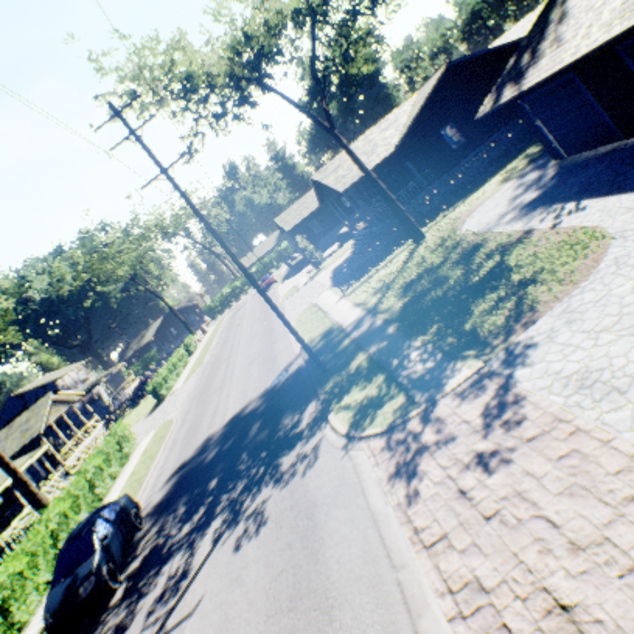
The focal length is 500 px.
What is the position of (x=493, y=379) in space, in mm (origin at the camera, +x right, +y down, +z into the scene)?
(3447, 1143, 10475)

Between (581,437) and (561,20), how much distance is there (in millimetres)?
16522

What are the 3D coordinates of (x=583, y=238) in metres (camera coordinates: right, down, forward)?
(6.71, -2.10, 13.05)

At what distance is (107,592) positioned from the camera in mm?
14319

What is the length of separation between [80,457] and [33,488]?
2405 centimetres

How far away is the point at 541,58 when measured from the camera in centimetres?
1717

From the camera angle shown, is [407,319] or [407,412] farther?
[407,319]

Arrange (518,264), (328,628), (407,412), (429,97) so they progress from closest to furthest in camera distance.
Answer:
1. (328,628)
2. (407,412)
3. (518,264)
4. (429,97)

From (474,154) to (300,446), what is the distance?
2578 centimetres

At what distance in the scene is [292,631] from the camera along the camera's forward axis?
8454 mm

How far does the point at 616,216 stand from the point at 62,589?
693 inches

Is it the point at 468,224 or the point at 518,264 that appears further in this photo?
the point at 468,224

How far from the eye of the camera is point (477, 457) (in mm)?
8745

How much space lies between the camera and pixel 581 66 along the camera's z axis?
634 inches

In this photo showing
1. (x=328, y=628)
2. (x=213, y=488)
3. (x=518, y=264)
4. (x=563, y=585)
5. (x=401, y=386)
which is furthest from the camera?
(x=213, y=488)

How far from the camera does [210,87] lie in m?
26.3

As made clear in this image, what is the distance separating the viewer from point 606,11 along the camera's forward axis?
14018 mm

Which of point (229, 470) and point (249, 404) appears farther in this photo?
point (249, 404)

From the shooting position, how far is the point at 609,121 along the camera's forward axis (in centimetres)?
1706

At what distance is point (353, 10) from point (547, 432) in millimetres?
19835

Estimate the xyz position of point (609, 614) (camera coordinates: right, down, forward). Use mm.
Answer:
(2781, 2787, 5516)

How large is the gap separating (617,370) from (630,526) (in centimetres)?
289

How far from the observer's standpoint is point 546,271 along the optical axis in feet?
41.8
